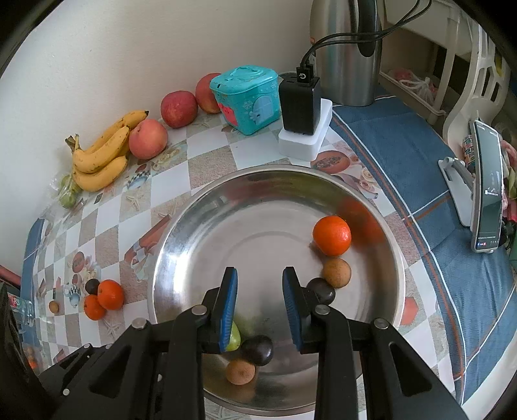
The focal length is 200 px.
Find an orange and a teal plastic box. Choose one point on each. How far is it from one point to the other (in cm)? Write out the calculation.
Orange: pixel (331, 232), depth ≈ 16.0 cm
Teal plastic box: pixel (246, 91), depth ≈ 20.8 cm
Gap across the image ≈ 18.7 cm
Depth gap = 20.8 - 16.0 = 4.8 cm
Distance = √(gap across the image² + depth gap²) = √(18.7² + 4.8²) = 19.3 cm
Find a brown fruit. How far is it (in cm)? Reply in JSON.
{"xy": [239, 371], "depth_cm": 13.1}
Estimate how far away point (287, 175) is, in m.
0.198
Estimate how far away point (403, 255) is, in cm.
16.3
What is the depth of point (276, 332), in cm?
16.1
